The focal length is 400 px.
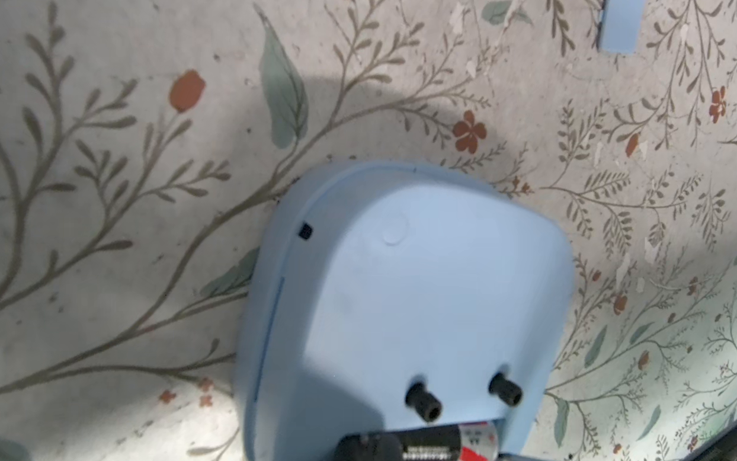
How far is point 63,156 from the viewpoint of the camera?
83 millimetres

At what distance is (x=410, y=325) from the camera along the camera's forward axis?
0.304 feet

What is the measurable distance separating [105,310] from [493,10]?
0.14 m

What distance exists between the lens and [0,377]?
0.281ft

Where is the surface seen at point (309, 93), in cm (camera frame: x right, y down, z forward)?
(-1.6, -3.4, 10.6)

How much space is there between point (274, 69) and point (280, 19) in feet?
0.04

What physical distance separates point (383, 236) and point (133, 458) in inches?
3.44

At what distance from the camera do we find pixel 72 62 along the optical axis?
0.08 metres

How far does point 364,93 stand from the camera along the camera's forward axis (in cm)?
11.4

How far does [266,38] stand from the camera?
0.10 meters

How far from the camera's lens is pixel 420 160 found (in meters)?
0.13

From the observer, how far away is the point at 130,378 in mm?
99

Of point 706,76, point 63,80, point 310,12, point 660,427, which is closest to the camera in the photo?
point 63,80

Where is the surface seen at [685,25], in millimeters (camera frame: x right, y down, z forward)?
(145, -88, 185)

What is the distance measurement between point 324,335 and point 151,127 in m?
0.06

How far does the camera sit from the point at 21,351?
3.40 inches

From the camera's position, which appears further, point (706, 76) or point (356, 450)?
point (706, 76)

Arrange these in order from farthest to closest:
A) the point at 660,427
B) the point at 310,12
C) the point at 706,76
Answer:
1. the point at 660,427
2. the point at 706,76
3. the point at 310,12

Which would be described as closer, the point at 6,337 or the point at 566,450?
the point at 6,337

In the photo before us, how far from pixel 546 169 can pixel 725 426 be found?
347 mm

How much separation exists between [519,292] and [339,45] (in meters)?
0.08

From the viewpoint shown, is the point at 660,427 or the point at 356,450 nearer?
the point at 356,450

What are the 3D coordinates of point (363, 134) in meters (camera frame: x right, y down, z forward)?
(-0.002, -0.026, 0.117)
